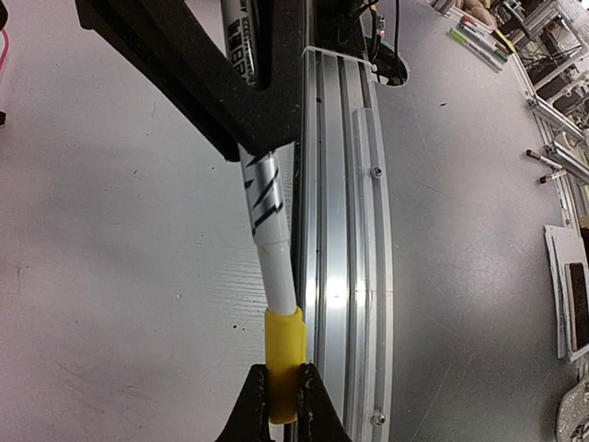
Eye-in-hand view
<question>Can you tell how far the point at (415, 91) is from the camera? Reply in plain English.</question>
<answer>The camera sees the point at (415, 91) at a depth of 39.3 centimeters.</answer>
<question>How far does the camera sit from the yellow cap @ (283, 350)? Reply in plain English.</question>
<answer>The yellow cap @ (283, 350) is at a depth of 8.4 centimeters.</answer>
<question>So how far away from us is the point at (479, 180) in this picture? Reply in plain English.</question>
<answer>From the lens, the point at (479, 180) is about 37.5 centimeters away.</answer>
<question>Can you see whether the point at (41, 231) or the point at (111, 135) is farther from the camera? Reply in plain English.</question>
<answer>In terms of distance to the camera, between the point at (41, 231) and the point at (111, 135) the larger belongs to the point at (111, 135).</answer>
<question>Depth reading at the point at (16, 190)? Reply in plain English.</question>
<answer>The z-distance from the camera to the point at (16, 190) is 22.4 centimeters.</answer>
